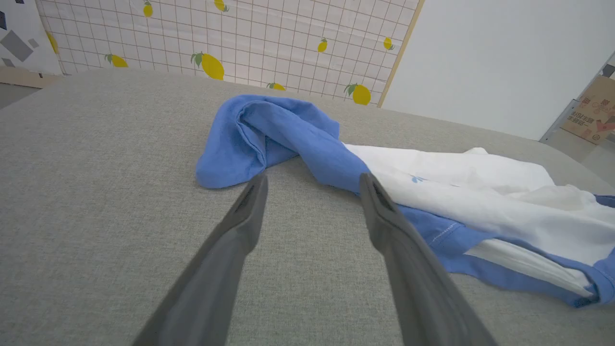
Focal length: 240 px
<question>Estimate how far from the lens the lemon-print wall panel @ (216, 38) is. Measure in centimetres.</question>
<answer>82.1</answer>
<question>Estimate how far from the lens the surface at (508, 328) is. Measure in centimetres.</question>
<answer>17.6</answer>
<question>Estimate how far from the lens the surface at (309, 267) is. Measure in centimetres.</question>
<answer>18.1</answer>
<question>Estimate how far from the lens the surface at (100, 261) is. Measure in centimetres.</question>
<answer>15.6</answer>
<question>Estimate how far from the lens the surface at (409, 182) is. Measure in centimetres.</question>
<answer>21.6</answer>
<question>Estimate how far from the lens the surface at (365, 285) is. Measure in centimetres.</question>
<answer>17.9</answer>
